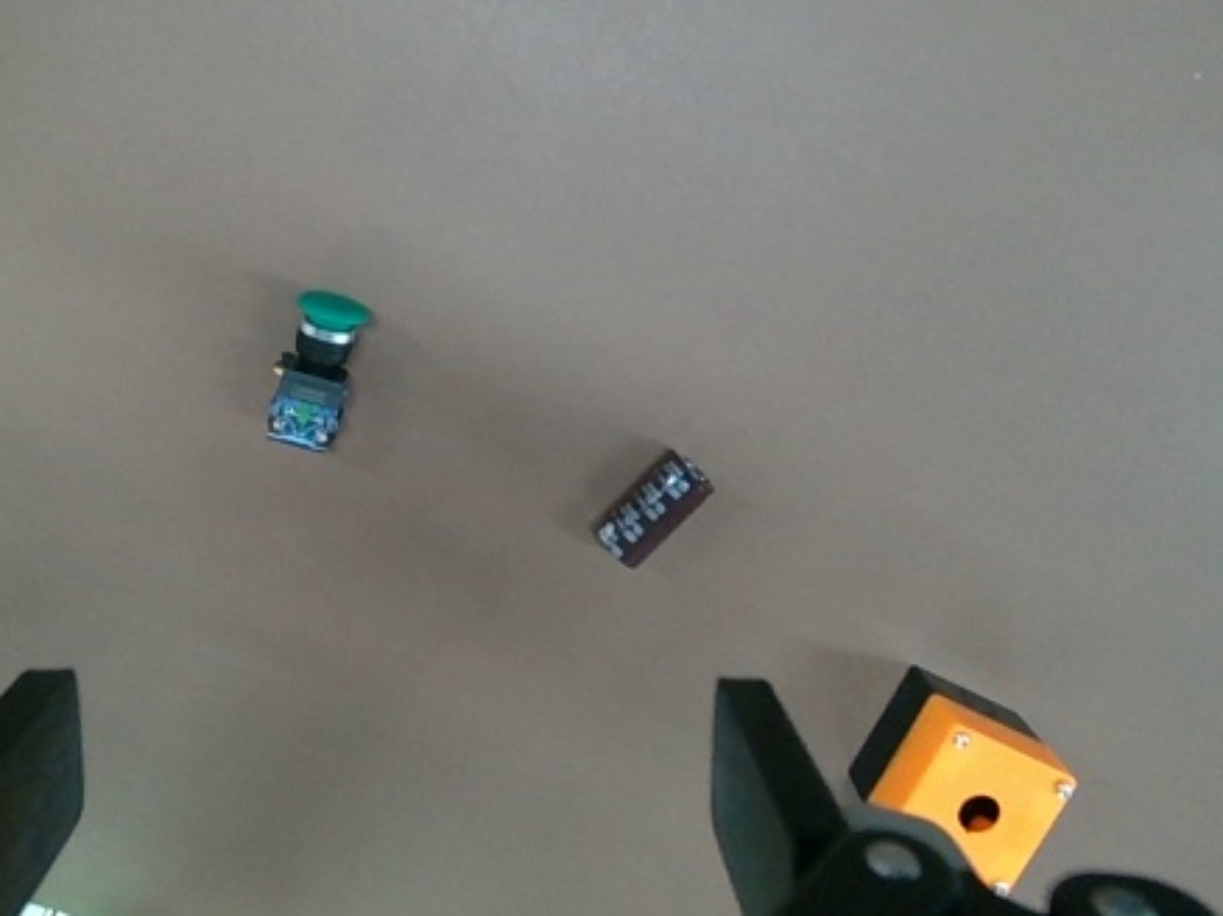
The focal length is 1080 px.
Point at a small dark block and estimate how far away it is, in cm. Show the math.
Location: (660, 501)
Edges: (610, 551), (695, 466)
Apparent size = √((695 - 610)² + (551 - 466)²) = 120 px
True size ≈ 6.3 cm
Depth = focal length × true size / apparent size = 1080 × 6.3 / 120 = 56.7 cm
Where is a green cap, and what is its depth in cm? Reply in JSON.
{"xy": [325, 308], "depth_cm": 55.1}
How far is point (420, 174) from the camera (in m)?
0.56
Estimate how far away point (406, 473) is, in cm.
59.3
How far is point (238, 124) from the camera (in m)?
0.56
